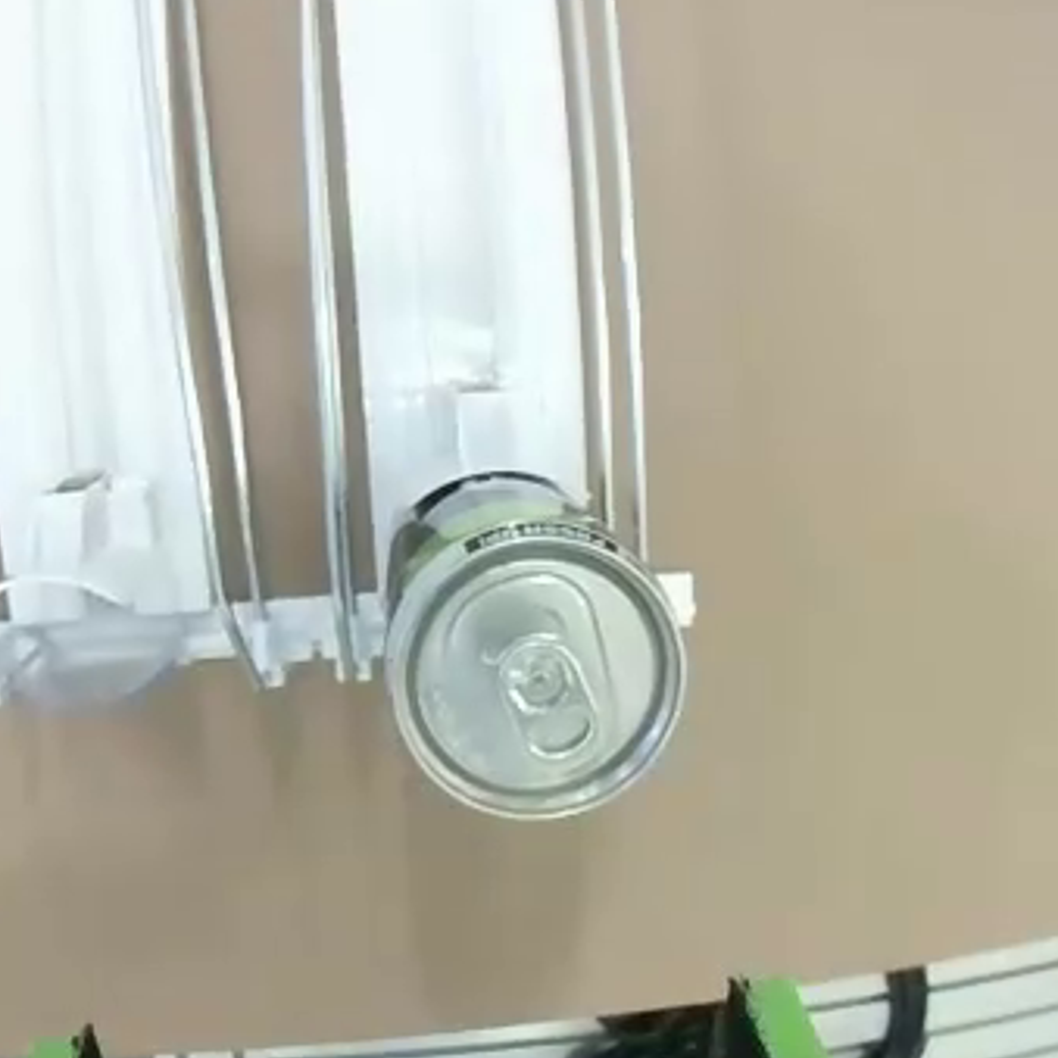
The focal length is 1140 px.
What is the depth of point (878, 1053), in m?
0.550
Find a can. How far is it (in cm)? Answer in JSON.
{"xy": [535, 647], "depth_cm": 20.3}
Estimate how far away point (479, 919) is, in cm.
38.3
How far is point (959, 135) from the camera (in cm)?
30.2
